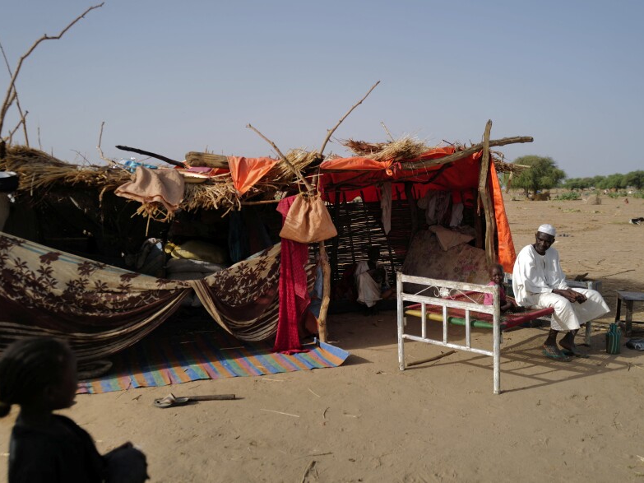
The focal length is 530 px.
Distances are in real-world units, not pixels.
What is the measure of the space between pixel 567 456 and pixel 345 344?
328 cm

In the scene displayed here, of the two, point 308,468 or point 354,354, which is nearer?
point 308,468

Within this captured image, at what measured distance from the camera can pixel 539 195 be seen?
38244 mm

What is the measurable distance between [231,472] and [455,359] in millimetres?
3239

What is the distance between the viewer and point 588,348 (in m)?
6.20

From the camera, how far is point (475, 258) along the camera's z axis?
8.03 m

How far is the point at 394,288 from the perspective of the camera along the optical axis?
856 cm

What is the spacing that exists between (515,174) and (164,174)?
4939mm

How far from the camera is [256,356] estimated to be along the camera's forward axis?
19.9 feet

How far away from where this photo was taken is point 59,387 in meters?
1.69

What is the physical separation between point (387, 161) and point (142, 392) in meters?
3.84

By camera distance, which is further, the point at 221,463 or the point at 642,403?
the point at 642,403

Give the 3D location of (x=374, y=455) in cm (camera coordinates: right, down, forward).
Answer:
(37, 152, 374)

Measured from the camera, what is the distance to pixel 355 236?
29.2ft

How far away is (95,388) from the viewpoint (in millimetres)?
4980

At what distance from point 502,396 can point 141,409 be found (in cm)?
323

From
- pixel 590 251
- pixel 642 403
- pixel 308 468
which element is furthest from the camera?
pixel 590 251

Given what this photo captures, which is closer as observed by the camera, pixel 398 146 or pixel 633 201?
pixel 398 146

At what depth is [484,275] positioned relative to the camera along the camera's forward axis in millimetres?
7799

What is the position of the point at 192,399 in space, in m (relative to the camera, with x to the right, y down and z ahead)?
(-1.16, 1.42, 4.73)

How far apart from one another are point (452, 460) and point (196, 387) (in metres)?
2.59

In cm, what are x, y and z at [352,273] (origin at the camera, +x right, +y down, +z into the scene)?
(50, 53, 862)

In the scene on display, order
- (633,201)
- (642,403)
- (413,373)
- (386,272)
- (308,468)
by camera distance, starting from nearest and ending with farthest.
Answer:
(308,468) → (642,403) → (413,373) → (386,272) → (633,201)
